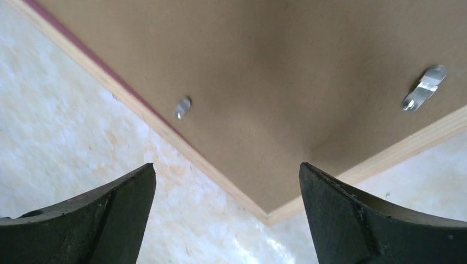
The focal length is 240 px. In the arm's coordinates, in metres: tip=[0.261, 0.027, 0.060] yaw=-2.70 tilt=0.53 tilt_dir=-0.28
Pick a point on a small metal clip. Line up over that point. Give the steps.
Small metal clip: at (433, 77)
Where the gripper would land: (244, 142)
Offset right in the image ≈ 0.093 m
Offset up in the image ≈ 0.061 m
Image right, in the arm's axes = (cos(yaw), sin(yaw)) = (cos(-2.70), sin(-2.70)) = (-0.904, -0.427)
Image up, in the arm's axes = (-sin(yaw), cos(yaw)) = (0.427, -0.904)
Move = offset right × image right + offset up × image up = 0.093 × (-0.904, -0.427) + 0.061 × (0.427, -0.904) = (-0.058, -0.095) m
Target = tip + move = (0.261, 0.027) + (-0.058, -0.095) = (0.203, -0.068) m
Length of the move = √((-0.058)² + (-0.095)²) = 0.111 m
Lined up before the move (within 0.02 m)? 0.111 ≥ 0.02, so no
